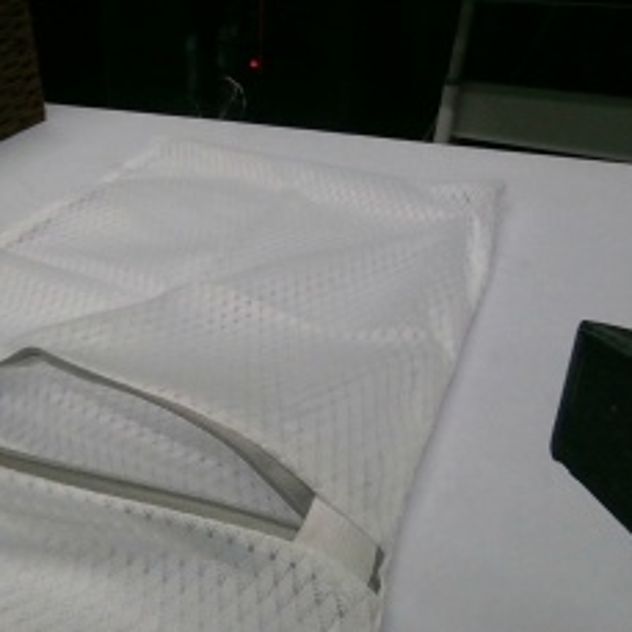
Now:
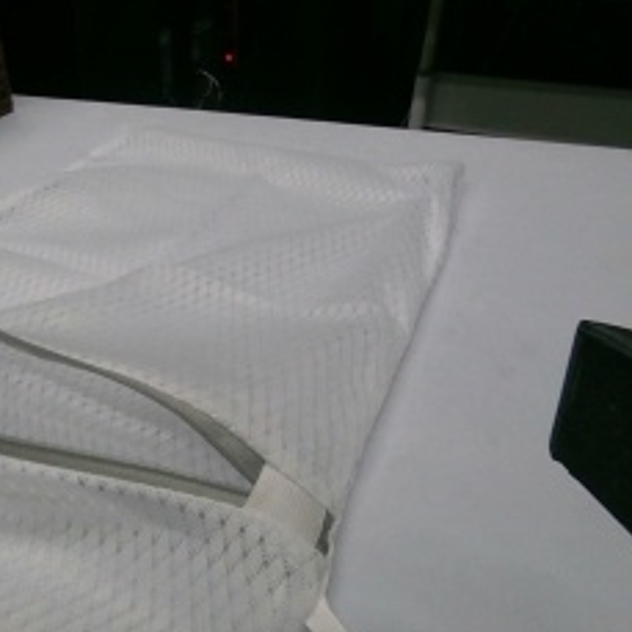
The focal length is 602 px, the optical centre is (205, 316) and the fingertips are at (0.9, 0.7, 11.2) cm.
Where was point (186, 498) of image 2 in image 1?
[234, 530]
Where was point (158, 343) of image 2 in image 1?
[200, 365]
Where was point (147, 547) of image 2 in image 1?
[194, 579]
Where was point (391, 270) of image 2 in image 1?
[435, 293]
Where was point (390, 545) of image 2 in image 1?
[443, 584]
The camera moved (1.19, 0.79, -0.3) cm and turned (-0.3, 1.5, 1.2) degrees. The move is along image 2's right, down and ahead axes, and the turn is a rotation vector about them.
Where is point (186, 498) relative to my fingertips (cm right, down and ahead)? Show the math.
Same point in image 1: (234, 530)
Lens distortion: small
With the camera's turn undone = (234, 530) rotated by (0.3, -1.5, -1.2) degrees = (223, 526)
Parallax in x = 223 - 186 = 37 px
Pixels from centre = 223 - 205 = 18 px
Depth = (focal length * move right - pixels from centre * move ahead) / parallax = (602 * 1.19 - 18 * (-0.3)) / 37 = (716.38 - (-5.4)) / 37 = 721.78 / 37 = 19.5 cm
Right of the camera = (x - centre x) * depth / focal length = (186 - 205) * 19.5 / 602 = -0.6 cm
Down from the camera = (y - centre y) * depth / focal length = (498 - 316) * 19.5 / 602 = 5.9 cm
Offset = (right, down, depth) - fingertips = (-0.6, 5.9, 19.5) - (0.9, 0.7, 11.2) = (-1.5, 5.2, 8.3) cm
Between the fingers? no
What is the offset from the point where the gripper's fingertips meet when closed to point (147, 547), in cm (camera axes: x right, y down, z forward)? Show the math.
Same point in image 1: (194, 579)
Lens distortion: small
With the camera's turn undone = (194, 579) rotated by (0.3, -1.5, -1.2) degrees = (184, 576)
Parallax in x = 184 - 147 = 37 px
Pixels from centre = 184 - 205 = -21 px
Depth = (focal length * move right - pixels from centre * move ahead) / parallax = (602 * 1.19 - (-21) * (-0.3)) / 37 = (716.38 - 6.3) / 37 = 710.08 / 37 = 19.2 cm
Right of the camera = (x - centre x) * depth / focal length = (147 - 205) * 19.2 / 602 = -1.8 cm
Down from the camera = (y - centre y) * depth / focal length = (547 - 316) * 19.2 / 602 = 7.4 cm
Offset = (right, down, depth) - fingertips = (-1.8, 7.4, 19.2) - (0.9, 0.7, 11.2) = (-2.7, 6.7, 8.0) cm
Between the fingers? no
